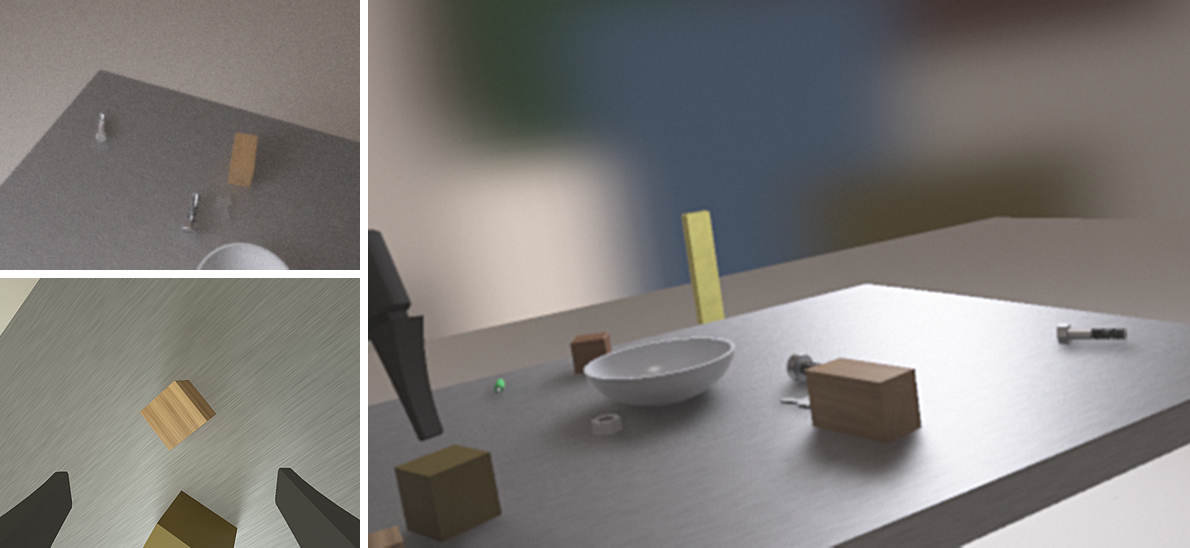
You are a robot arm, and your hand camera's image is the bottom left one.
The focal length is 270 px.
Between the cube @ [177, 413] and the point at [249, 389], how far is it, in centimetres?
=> around 4.4 centimetres
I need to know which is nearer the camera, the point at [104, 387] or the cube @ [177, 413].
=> the cube @ [177, 413]
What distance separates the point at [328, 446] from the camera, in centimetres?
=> around 13.9 centimetres
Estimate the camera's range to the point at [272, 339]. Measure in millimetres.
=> around 141 millimetres
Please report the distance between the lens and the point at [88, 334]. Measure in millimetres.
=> around 174 millimetres
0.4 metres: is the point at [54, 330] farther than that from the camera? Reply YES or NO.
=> NO
